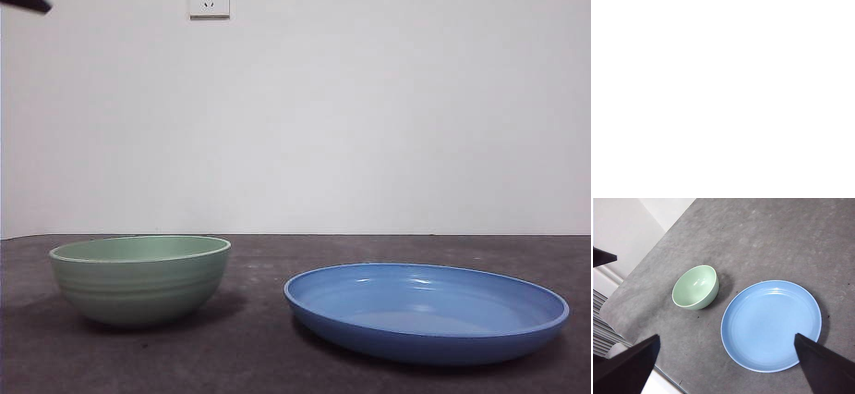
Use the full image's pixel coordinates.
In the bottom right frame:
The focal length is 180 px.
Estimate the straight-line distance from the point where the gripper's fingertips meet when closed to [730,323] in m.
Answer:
0.29

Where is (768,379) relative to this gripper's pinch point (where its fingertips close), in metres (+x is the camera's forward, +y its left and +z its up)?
(0.208, -0.072, -0.121)

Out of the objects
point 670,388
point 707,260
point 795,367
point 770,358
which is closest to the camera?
point 795,367

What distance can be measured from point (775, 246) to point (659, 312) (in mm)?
392

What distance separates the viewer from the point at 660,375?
0.43 meters

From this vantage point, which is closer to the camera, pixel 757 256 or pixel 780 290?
pixel 780 290

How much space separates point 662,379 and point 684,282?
0.26 meters

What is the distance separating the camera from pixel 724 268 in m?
0.55

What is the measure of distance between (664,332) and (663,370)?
0.10 metres

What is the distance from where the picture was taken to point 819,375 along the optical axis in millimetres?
95

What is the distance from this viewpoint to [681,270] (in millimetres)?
639

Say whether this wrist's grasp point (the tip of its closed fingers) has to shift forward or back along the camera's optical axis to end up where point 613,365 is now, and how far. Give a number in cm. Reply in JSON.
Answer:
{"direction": "back", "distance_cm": 4.1}

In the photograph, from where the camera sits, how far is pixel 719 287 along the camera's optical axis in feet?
1.68

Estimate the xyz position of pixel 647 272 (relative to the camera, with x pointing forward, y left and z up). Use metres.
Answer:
(0.732, 0.314, 0.091)

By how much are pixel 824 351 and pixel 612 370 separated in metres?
0.10

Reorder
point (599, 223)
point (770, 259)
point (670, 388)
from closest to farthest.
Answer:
point (670, 388) < point (770, 259) < point (599, 223)

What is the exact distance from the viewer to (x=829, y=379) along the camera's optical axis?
0.285ft

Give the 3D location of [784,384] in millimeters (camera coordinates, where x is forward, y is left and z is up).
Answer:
(316, -97, -152)

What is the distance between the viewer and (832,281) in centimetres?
38.2

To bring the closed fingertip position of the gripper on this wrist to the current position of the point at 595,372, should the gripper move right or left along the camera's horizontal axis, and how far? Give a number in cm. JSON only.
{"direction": "left", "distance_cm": 5.7}

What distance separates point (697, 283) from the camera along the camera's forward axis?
0.55m

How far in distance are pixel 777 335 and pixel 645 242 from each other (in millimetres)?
1293

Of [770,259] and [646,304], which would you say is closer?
[770,259]

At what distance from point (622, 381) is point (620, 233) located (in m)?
1.40

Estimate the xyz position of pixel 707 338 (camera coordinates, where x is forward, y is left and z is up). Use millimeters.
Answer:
(433, 47, -102)

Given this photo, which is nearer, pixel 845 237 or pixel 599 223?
pixel 845 237

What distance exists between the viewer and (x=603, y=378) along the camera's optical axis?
0.243 feet
